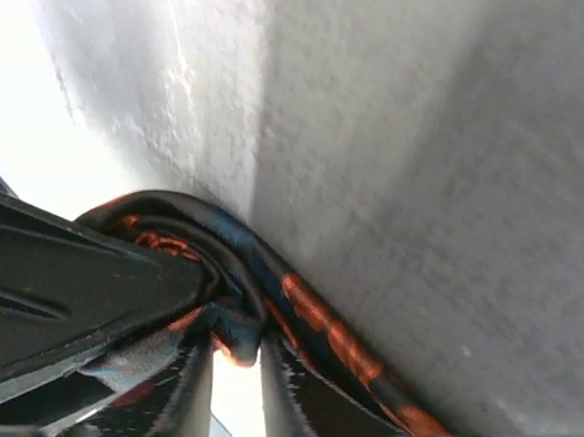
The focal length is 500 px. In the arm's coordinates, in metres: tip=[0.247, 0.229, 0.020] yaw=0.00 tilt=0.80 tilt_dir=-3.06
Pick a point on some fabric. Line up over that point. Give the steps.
Fabric: at (253, 291)
Spot straight below the gripper: (236, 336)
Error right in the image ~ 0.004 m
Error up in the image ~ 0.025 m
Image right, in the arm's axes = (cos(yaw), sin(yaw)) = (cos(0.00), sin(0.00)) = (1.000, 0.000)
Image up, in the arm's axes = (-sin(yaw), cos(yaw)) = (0.000, 1.000)
Move = error right * image right + error up * image up = 0.004 * (1.000, 0.000) + 0.025 * (0.000, 1.000) = (0.004, 0.025) m
Goal = tip + move = (0.247, 0.229) + (0.004, 0.025) = (0.251, 0.254) m
Length of the move = sqrt(0.004**2 + 0.025**2) = 0.025 m
Lined up before moving (within 0.02 m)? 0.025 >= 0.02, so no
